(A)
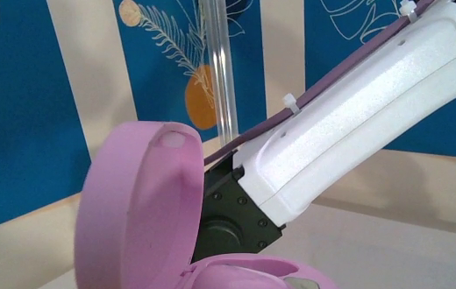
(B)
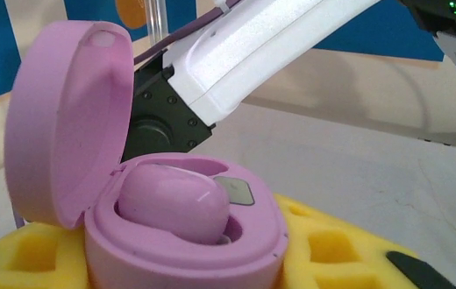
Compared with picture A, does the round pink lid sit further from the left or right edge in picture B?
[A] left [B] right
B
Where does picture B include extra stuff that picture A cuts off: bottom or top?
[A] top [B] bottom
B
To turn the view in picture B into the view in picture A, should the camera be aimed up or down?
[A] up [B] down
A
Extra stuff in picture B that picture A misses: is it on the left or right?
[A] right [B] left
A
